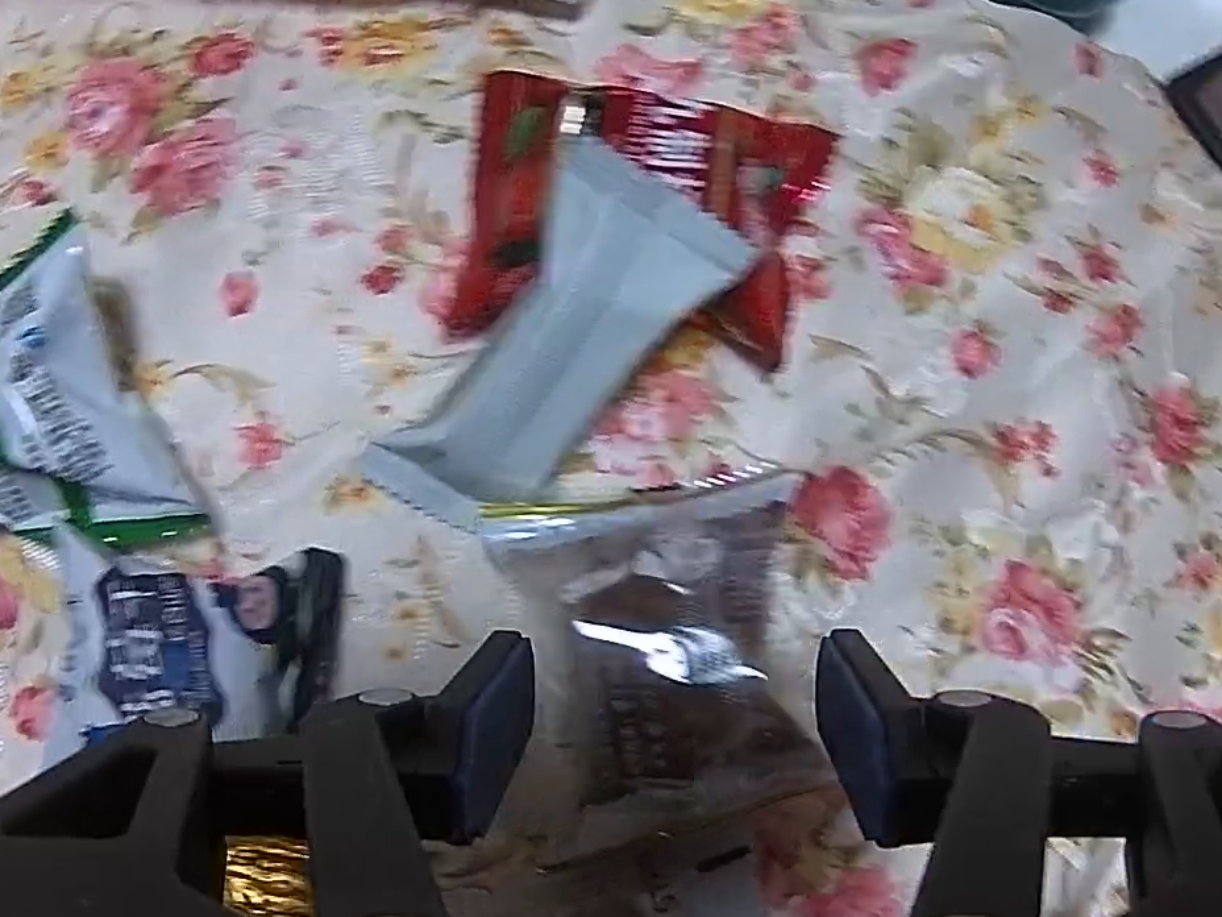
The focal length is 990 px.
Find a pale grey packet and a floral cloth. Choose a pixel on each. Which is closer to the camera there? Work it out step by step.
Pale grey packet: pixel (632, 257), depth ≈ 18.9 cm
Floral cloth: pixel (1101, 484), depth ≈ 24.5 cm
Comparison: 18.9 < 24.5
Answer: pale grey packet
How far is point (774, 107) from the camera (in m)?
0.243
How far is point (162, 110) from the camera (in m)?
0.212
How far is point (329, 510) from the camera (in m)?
0.200
